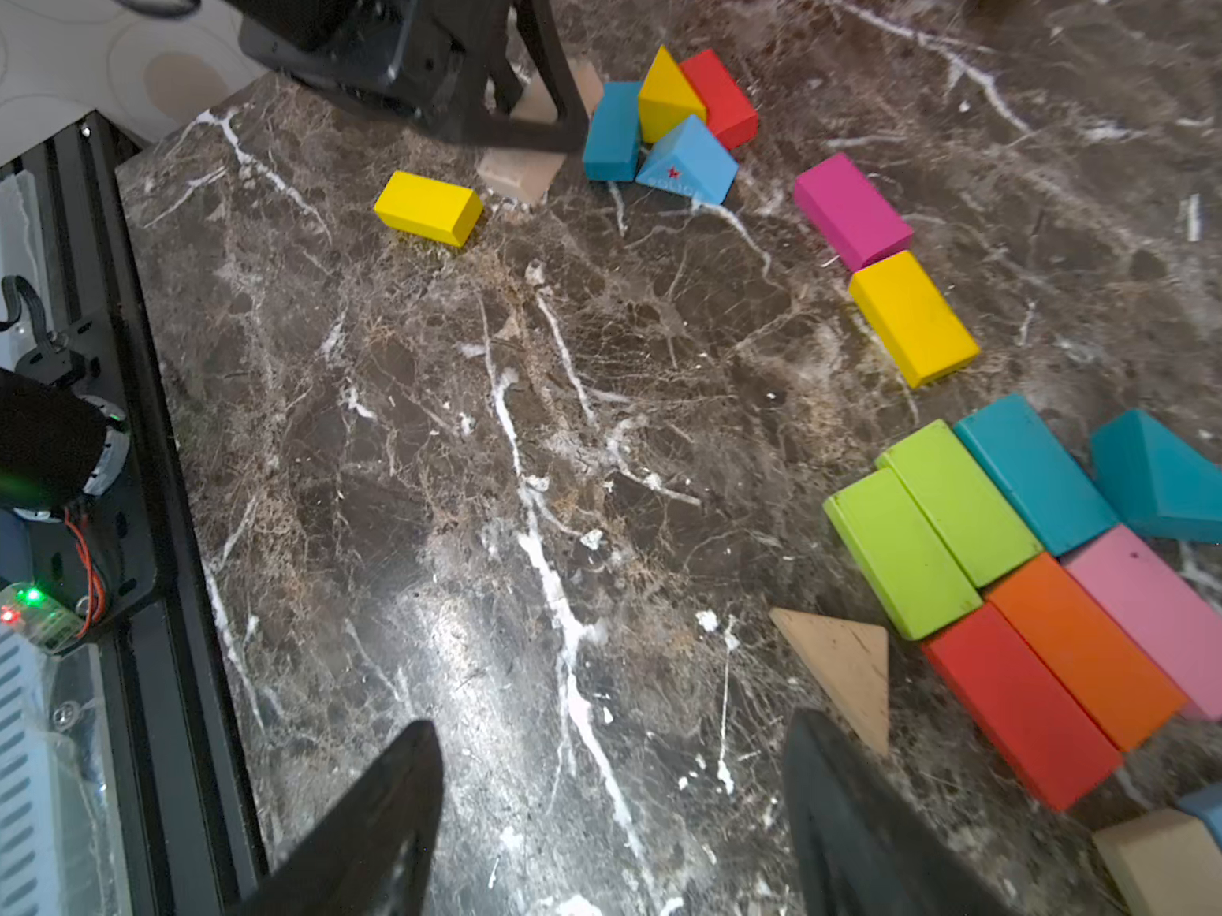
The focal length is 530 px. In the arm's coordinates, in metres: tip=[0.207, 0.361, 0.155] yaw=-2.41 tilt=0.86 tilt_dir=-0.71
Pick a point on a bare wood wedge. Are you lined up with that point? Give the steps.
Bare wood wedge: at (837, 668)
Where the gripper would land, going straight down: (670, 701)
Gap right in the image ≈ 0.063 m
Gap up in the image ≈ 0.012 m
Image right, in the arm's axes = (cos(yaw), sin(yaw)) = (cos(-2.41), sin(-2.41)) = (-0.744, -0.668)
Image up, in the arm's axes = (-sin(yaw), cos(yaw)) = (0.668, -0.744)
Move = gap right * image right + gap up * image up = 0.063 * (-0.744, -0.668) + 0.012 * (0.668, -0.744) = (-0.039, -0.051) m
Target = tip + move = (0.207, 0.361) + (-0.039, -0.051) = (0.168, 0.310) m
Distance to move = sqrt((-0.039)^2 + (-0.051)^2) = 0.064 m
Lined up (within 0.02 m)? 0.064 >= 0.02, so no
